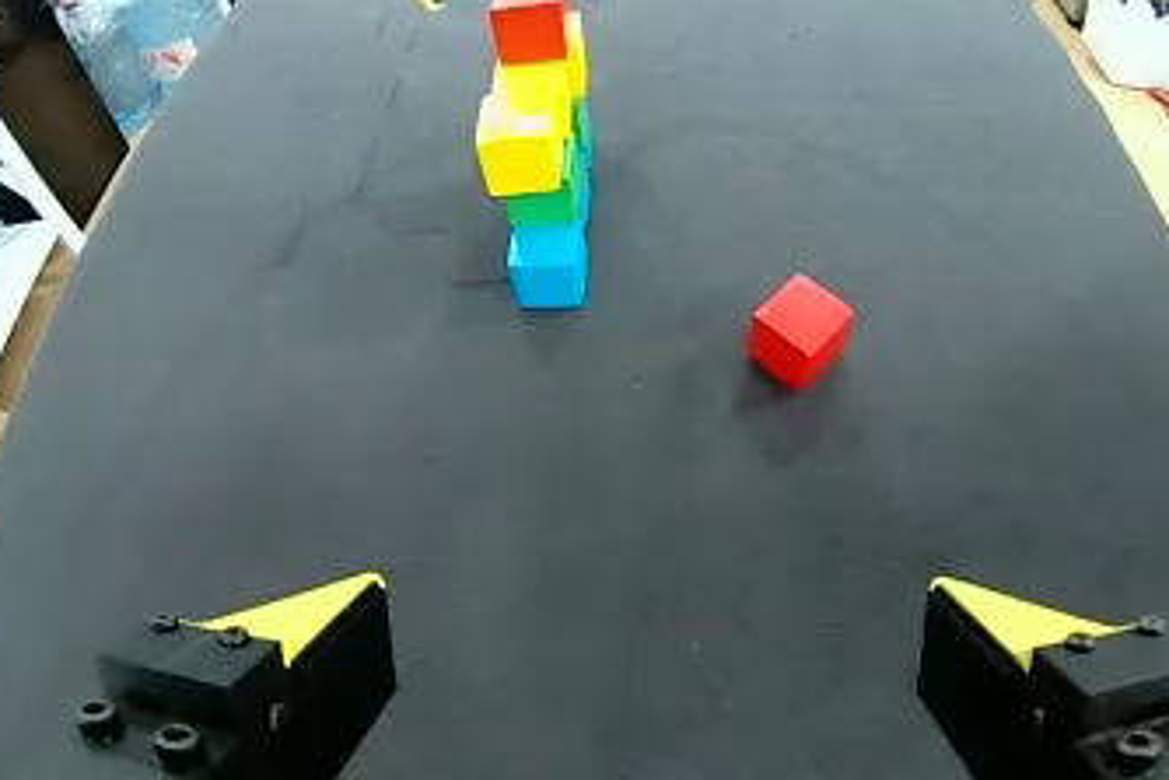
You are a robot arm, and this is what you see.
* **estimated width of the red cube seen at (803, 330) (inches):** 1.7
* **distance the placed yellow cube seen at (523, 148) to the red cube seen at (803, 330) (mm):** 132
